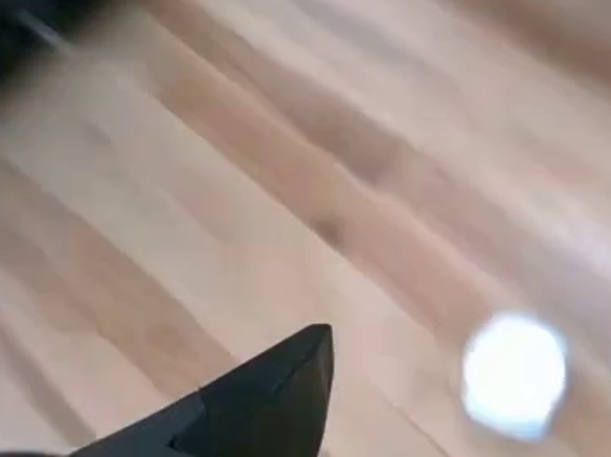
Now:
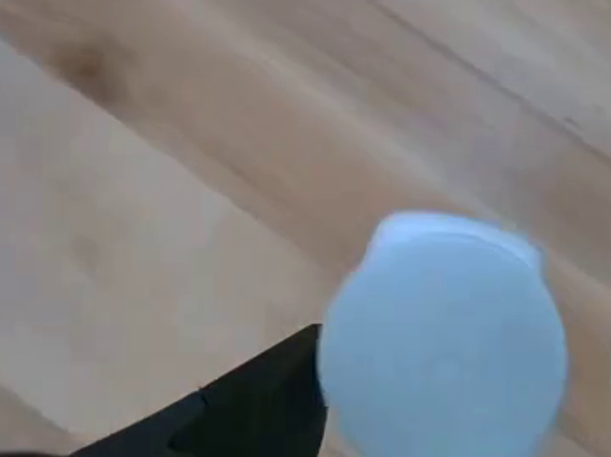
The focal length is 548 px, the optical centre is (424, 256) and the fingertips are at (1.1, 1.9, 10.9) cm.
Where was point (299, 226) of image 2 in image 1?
[433, 321]
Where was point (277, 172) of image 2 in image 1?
[422, 291]
